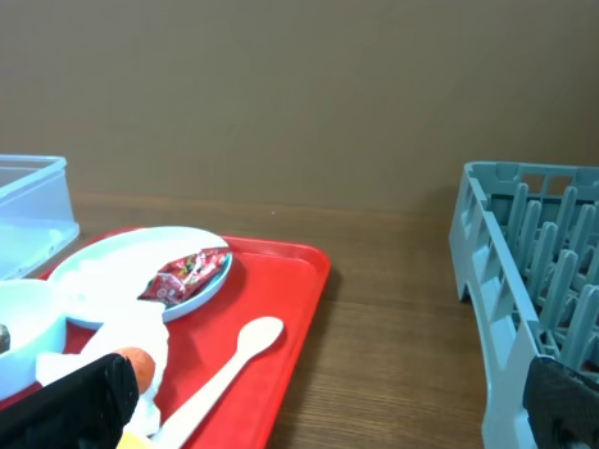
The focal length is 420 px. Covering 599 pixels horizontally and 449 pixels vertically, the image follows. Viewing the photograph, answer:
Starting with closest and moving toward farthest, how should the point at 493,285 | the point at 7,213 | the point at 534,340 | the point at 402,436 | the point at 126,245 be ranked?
the point at 534,340 → the point at 402,436 → the point at 493,285 → the point at 7,213 → the point at 126,245

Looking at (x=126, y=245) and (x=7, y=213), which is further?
(x=126, y=245)

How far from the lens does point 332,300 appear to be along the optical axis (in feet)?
1.39

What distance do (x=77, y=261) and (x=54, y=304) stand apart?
0.11 metres

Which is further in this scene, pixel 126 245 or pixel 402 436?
pixel 126 245

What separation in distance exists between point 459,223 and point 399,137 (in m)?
0.16

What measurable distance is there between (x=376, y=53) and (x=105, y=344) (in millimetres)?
445

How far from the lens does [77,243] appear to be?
0.56 metres

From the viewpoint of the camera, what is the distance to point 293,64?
55.7cm

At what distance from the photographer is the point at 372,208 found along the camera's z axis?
622mm

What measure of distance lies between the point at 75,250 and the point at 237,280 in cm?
23.1

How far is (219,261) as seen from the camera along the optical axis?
458 millimetres

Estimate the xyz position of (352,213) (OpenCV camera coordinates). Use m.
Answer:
(0.079, -0.016, 0.613)

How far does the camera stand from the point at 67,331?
38.7 cm

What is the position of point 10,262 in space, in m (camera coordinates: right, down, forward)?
(-0.317, 0.042, 0.478)

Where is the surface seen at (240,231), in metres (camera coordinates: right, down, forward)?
(-0.078, 0.010, 0.572)

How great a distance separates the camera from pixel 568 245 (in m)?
0.42

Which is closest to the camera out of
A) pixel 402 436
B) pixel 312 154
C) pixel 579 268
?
pixel 402 436

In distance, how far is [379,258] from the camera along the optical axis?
495mm

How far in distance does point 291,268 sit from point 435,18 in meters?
0.35

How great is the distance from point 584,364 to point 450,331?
10.6 centimetres

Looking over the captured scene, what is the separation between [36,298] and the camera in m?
0.38

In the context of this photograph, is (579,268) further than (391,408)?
Yes
